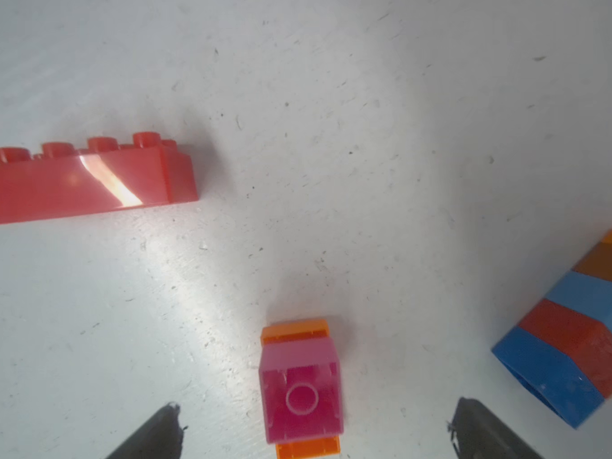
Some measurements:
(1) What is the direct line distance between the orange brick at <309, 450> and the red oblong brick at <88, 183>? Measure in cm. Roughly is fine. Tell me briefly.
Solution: Just about 14 centimetres.
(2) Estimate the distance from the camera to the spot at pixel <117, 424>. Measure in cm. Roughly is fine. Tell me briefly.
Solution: About 14 centimetres.
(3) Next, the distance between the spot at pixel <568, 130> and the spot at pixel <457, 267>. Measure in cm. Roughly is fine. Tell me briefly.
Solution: I get 8 centimetres.
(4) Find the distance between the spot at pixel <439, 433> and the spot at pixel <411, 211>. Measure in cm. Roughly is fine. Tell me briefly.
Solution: ~12 centimetres
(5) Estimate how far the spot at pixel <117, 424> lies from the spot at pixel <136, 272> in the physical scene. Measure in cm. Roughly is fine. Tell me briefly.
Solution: Roughly 7 centimetres in a straight line.
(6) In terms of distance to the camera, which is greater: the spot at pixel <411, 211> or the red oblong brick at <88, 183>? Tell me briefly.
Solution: Looks like the spot at pixel <411, 211>.
